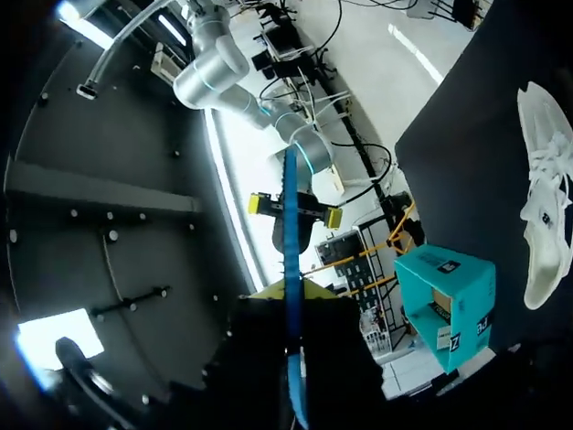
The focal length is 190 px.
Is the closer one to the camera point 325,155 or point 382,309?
point 325,155

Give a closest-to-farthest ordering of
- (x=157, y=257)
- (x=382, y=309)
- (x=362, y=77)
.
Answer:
(x=362, y=77)
(x=157, y=257)
(x=382, y=309)

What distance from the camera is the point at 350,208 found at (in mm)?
3045

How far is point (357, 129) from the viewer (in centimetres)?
286.5

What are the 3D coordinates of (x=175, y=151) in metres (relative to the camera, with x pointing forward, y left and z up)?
(3.250, 2.247, 1.256)

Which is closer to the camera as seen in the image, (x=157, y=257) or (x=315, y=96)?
(x=157, y=257)

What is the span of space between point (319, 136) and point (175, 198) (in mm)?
2885

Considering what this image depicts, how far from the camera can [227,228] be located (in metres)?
3.132

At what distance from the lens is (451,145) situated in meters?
0.303

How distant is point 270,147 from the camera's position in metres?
3.301

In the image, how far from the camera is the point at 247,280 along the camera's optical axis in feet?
9.546

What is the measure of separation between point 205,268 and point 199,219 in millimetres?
880

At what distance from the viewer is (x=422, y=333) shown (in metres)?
0.460

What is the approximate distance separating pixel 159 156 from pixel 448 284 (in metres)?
3.926

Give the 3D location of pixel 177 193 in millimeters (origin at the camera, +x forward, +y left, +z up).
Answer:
(3112, 1991, 382)

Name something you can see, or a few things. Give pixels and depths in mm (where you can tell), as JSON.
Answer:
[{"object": "insole", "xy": [290, 225], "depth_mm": 96}, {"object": "shoe", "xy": [548, 206]}]

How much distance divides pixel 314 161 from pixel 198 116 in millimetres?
3888

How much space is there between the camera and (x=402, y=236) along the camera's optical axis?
224.2cm
